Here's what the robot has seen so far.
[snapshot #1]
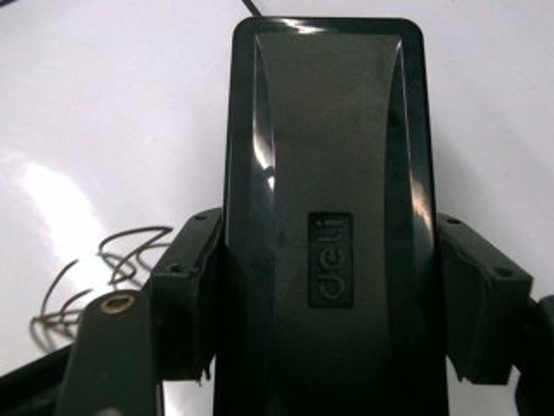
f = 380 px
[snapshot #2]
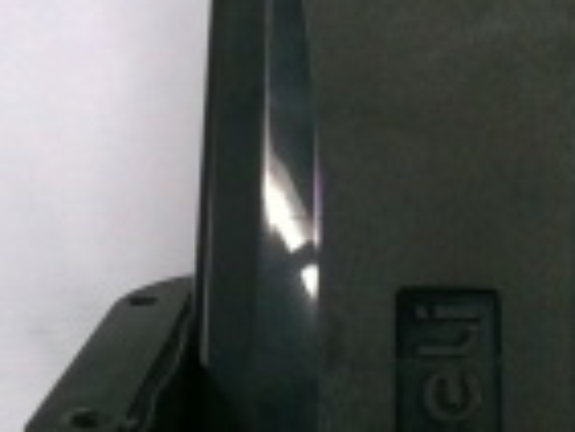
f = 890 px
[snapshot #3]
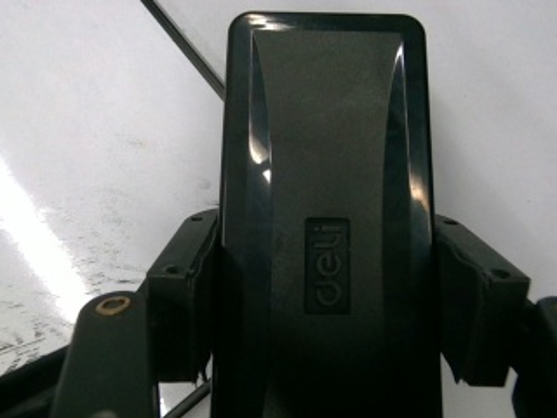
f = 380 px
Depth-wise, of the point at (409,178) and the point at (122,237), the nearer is the point at (409,178).
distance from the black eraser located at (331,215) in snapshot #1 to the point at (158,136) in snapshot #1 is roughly 3.8 in
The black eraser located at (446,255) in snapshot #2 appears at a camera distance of 3.0 in.
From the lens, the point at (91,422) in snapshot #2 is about 2.6 in away.
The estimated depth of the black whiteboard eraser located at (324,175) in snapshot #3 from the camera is 3.0 in.
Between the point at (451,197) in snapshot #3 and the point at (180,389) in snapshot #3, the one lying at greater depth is the point at (451,197) in snapshot #3.
